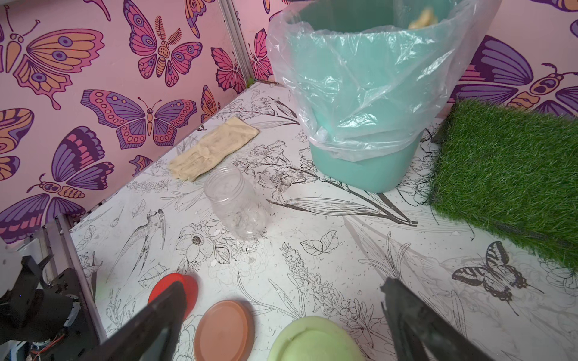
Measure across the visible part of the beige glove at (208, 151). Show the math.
Physical size: about 24.4 cm
Opposite edges: (173, 177), (246, 124)
Apparent size = sqrt((246 - 173)^2 + (177 - 124)^2) = 90 px
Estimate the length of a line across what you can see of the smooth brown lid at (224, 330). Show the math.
Physical size: about 8.4 cm
Opposite edges: (196, 330), (254, 330)
Apparent size = 254 - 196 = 58 px
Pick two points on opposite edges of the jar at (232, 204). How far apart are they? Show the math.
Physical size: about 6.7 cm
Opposite edges: (216, 215), (254, 191)
Apparent size = sqrt((254 - 216)^2 + (215 - 191)^2) = 45 px
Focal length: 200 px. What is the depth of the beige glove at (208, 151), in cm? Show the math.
Depth = focal length * physical size / apparent size = 200 * 24.4 / 90 = 54.2 cm
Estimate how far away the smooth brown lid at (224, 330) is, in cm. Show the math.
Depth = focal length * physical size / apparent size = 200 * 8.4 / 58 = 29.0 cm
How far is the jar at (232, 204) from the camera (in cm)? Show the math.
Depth = focal length * physical size / apparent size = 200 * 6.7 / 45 = 29.8 cm
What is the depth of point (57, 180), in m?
0.52
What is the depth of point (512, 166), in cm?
32.6
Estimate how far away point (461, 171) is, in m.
0.35
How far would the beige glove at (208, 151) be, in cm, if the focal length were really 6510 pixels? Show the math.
Depth = focal length * physical size / apparent size = 6510 * 24.4 / 90 = 1764.9 cm
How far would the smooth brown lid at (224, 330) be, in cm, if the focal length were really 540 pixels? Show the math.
Depth = focal length * physical size / apparent size = 540 * 8.4 / 58 = 78.2 cm
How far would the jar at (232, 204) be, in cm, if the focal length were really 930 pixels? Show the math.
Depth = focal length * physical size / apparent size = 930 * 6.7 / 45 = 138.5 cm
